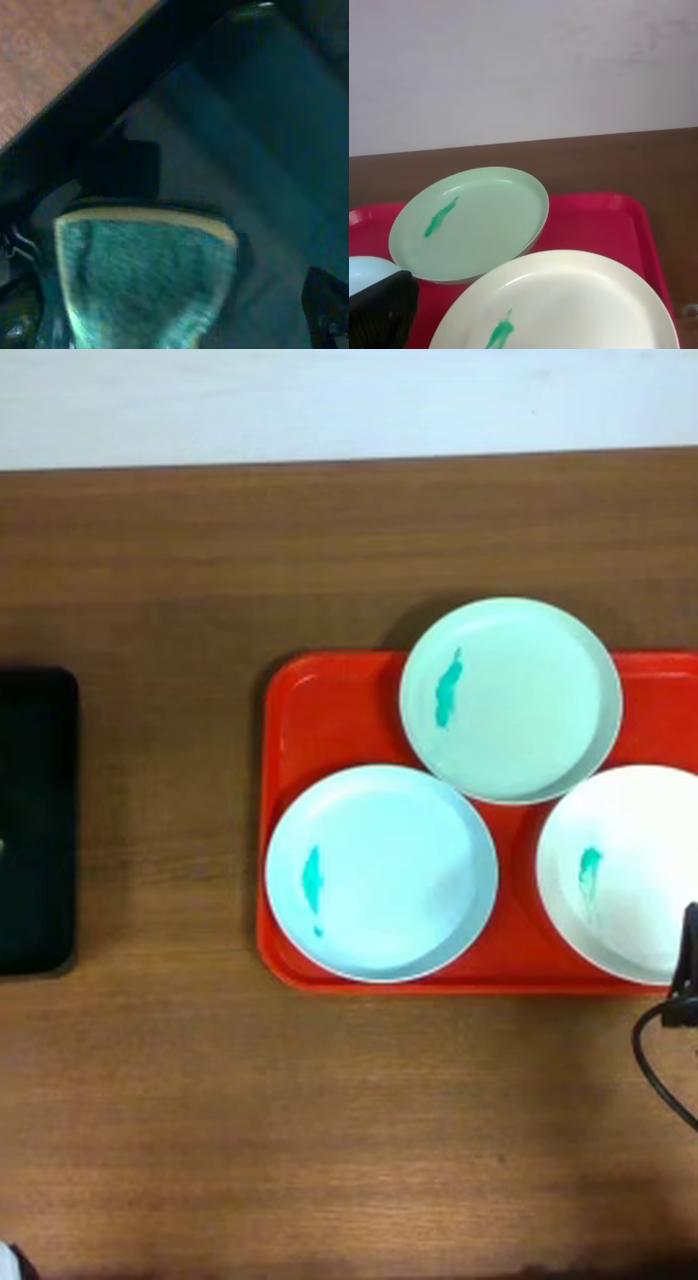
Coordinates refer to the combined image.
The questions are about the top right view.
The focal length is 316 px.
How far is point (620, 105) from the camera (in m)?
0.582
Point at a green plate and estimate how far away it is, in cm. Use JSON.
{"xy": [472, 223], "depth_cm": 39.4}
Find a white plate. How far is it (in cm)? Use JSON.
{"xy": [578, 290], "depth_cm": 29.2}
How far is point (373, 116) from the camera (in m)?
0.606
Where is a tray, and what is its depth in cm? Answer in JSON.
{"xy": [591, 222], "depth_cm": 38.5}
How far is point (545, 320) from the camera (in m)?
0.270
